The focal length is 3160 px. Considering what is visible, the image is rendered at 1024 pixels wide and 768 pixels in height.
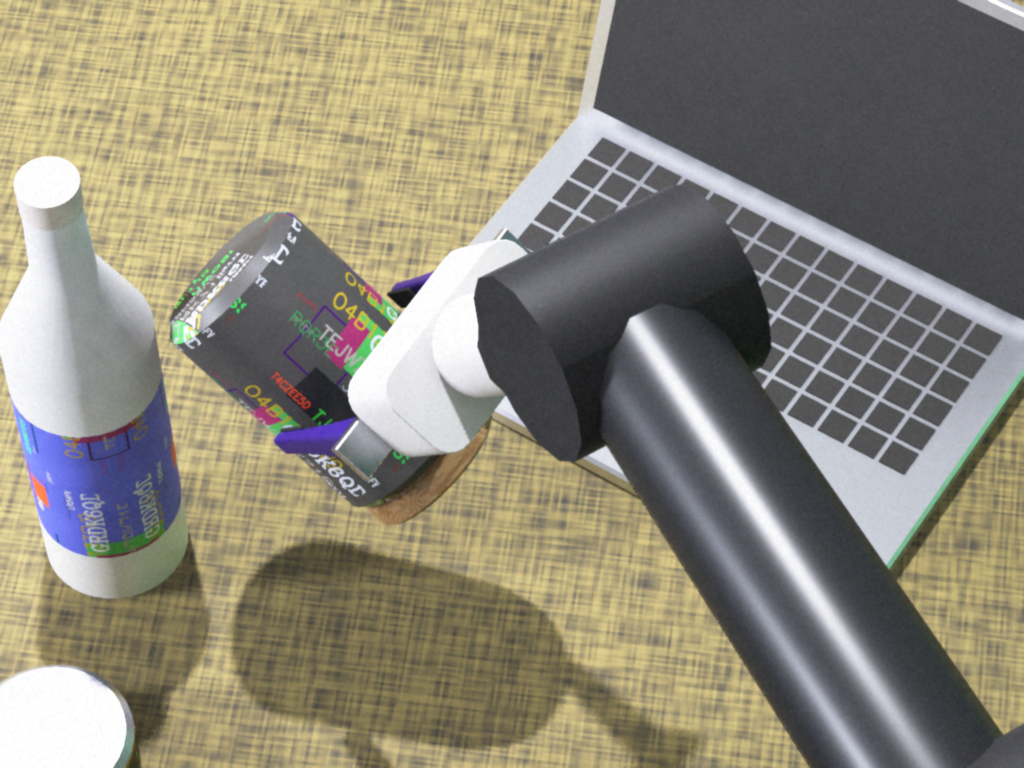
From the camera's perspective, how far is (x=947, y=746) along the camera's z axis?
1.08 meters

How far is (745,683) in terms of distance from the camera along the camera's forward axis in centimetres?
163.9

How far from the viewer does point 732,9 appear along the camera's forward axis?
175.2 cm

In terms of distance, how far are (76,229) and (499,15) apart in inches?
20.13

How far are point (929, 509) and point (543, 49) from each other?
395 millimetres

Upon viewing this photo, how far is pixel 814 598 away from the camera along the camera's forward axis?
44.51 inches

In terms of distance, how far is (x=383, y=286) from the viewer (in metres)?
1.79

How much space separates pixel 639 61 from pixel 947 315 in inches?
9.00

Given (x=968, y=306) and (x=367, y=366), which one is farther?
(x=968, y=306)

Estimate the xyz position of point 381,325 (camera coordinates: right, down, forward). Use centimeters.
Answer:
(-6.3, -2.8, 151.9)

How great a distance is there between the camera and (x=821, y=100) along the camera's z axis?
175.0 centimetres

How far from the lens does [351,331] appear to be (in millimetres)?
1507

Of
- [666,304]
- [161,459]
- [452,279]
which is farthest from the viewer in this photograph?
[161,459]

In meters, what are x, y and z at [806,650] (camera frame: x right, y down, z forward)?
(0.105, 0.095, 1.122)

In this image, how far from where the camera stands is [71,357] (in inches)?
59.46

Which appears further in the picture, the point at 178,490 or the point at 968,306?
the point at 968,306

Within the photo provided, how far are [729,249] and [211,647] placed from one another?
51.1cm
